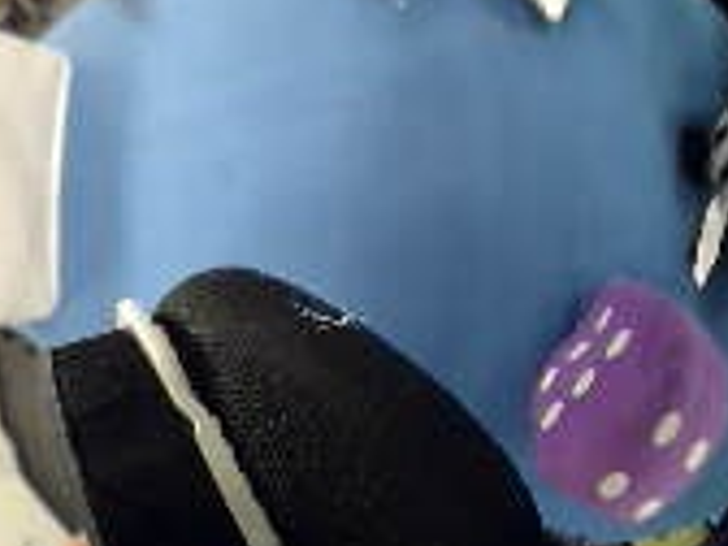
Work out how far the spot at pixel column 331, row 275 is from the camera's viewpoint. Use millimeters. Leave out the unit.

195

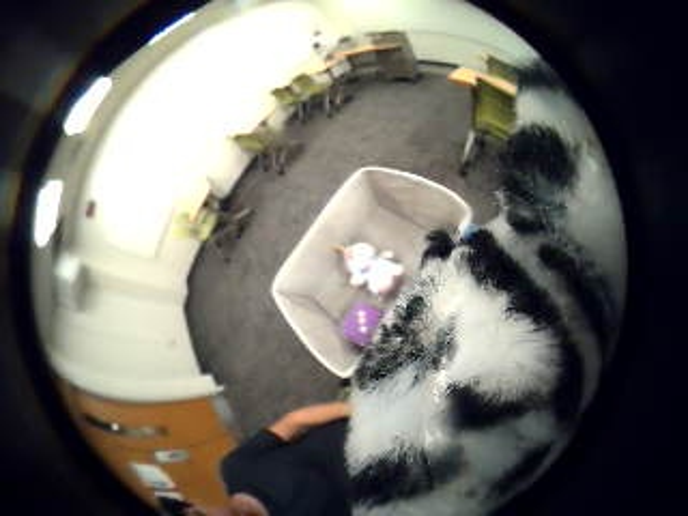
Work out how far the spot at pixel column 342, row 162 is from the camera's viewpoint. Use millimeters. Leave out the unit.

1387

